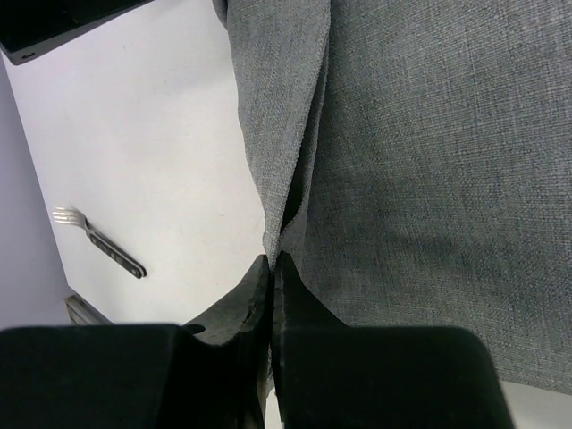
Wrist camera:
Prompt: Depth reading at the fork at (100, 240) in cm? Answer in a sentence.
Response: I'd say 41.6 centimetres.

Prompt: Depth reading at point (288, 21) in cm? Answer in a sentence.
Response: I'd say 16.5 centimetres.

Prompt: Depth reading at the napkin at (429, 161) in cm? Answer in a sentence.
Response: I'd say 13.9 centimetres.

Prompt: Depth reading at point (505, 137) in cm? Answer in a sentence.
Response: I'd say 12.3 centimetres.

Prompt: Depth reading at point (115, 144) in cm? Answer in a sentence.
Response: I'd say 33.9 centimetres.

